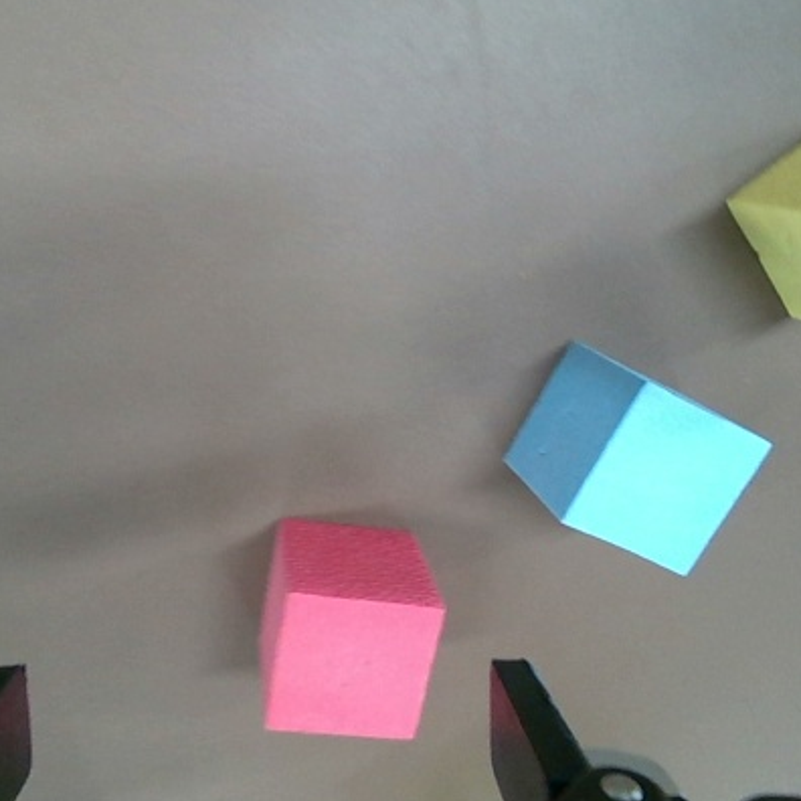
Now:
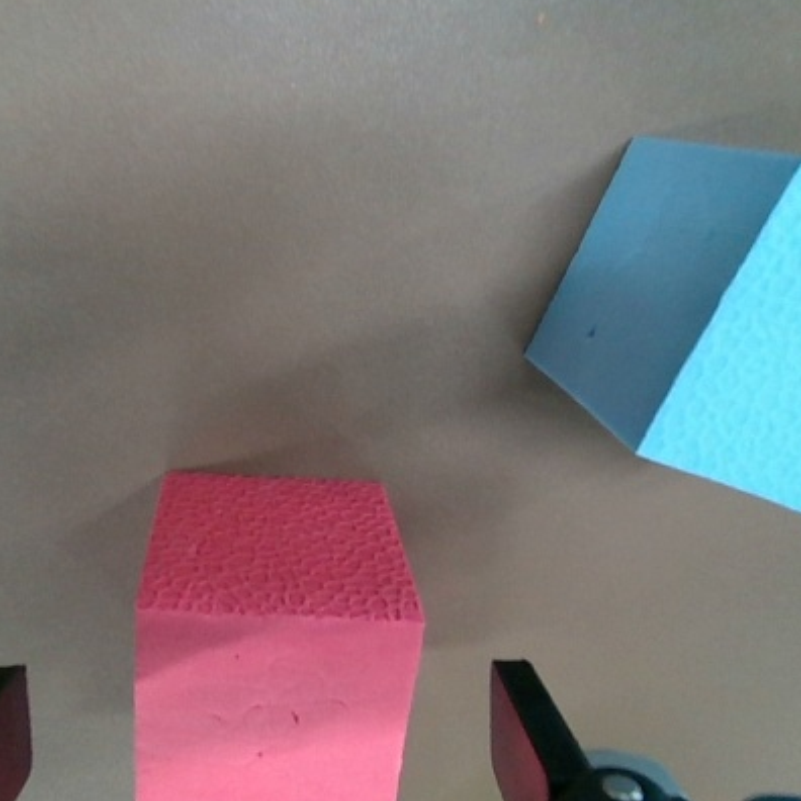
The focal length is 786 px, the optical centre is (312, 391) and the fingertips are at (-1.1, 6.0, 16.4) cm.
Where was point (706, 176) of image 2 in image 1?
[604, 376]
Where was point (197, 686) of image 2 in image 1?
[314, 640]
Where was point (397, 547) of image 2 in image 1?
[425, 569]
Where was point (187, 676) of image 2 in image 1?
[310, 633]
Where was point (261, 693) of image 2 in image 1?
[349, 646]
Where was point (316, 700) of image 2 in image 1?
[380, 653]
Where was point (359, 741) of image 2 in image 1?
[401, 680]
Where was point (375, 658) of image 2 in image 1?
[415, 630]
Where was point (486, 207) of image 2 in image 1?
[484, 375]
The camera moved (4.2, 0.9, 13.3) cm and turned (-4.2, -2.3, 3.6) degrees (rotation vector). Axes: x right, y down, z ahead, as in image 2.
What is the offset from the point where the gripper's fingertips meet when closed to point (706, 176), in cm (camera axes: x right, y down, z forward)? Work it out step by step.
In image 1: (604, 376)
Lens distortion: small
Without the rotation = (604, 376) rotated by (4.2, 2.3, -3.6) degrees = (639, 298)
Disparity in y = 298 - 176 = 122 px
Pixels from centre = 298 - 391 = -93 px
Depth = (focal length * move down - pixels from centre * move ahead) / disparity = (786 * 0.9 - (-93) * 13.3) / 122 = (707.4 - (-1236.9)) / 122 = 1944.3 / 122 = 15.9 cm
Right of the camera = (x - centre x) * depth / focal length = (706 - 312) * 15.9 / 786 = 8.0 cm
Down from the camera = (y - centre y) * depth / focal length = (176 - 391) * 15.9 / 786 = -4.3 cm
Offset = (right, down, depth) - fingertips = (8.0, -4.3, 15.9) - (-1.1, 6.0, 16.4) = (9.1, -10.3, -0.5) cm
Is that point where the fingertips would close? no
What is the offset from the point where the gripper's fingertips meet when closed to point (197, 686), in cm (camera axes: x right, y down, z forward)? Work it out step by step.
In image 1: (314, 640)
Lens distortion: small
Without the rotation = (314, 640) rotated by (4.2, 2.3, -3.6) degrees = (359, 577)
Disparity in x = 359 - 197 = 162 px
Pixels from centre = 359 - 312 = 47 px
Depth = (focal length * move right - pixels from centre * move ahead) / disparity = (786 * 4.2 - 47 * 13.3) / 162 = (3301.2 - 625.1) / 162 = 2676.1 / 162 = 16.5 cm
Right of the camera = (x - centre x) * depth / focal length = (197 - 312) * 16.5 / 786 = -2.4 cm
Down from the camera = (y - centre y) * depth / focal length = (686 - 391) * 16.5 / 786 = 6.2 cm
Offset = (right, down, depth) - fingertips = (-2.4, 6.2, 16.5) - (-1.1, 6.0, 16.4) = (-1.3, 0.2, 0.1) cm
Is that point where the fingertips would close? yes
